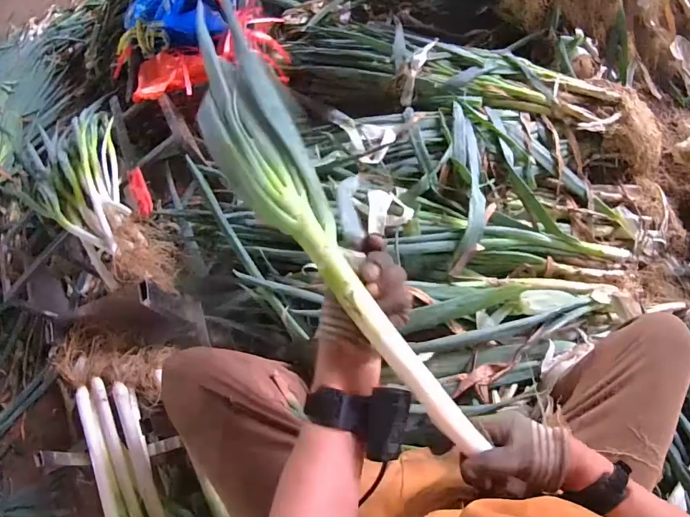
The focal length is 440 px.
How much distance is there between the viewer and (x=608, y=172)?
0.962 m

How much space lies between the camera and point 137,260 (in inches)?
29.87

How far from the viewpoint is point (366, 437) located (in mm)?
383

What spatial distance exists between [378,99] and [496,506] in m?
0.992

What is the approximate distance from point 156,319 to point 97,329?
5.19 inches

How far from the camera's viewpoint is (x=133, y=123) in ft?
3.725

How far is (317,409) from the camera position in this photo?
39.8 centimetres

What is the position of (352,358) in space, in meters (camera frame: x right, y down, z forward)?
(0.006, 0.095, 0.409)

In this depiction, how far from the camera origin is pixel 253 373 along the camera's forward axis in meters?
0.572

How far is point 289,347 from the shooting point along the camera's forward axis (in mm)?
810

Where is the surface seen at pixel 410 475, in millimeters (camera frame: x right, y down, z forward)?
(67, 251, 461)

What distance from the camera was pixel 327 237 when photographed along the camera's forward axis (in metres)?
0.421

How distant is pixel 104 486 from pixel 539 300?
90.2cm

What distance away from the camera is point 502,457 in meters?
0.341

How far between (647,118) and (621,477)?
904 mm

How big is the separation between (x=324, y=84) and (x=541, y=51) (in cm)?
65.7

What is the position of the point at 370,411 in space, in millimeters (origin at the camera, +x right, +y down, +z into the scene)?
(20, 139, 384)

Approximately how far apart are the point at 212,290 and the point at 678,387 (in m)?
0.961
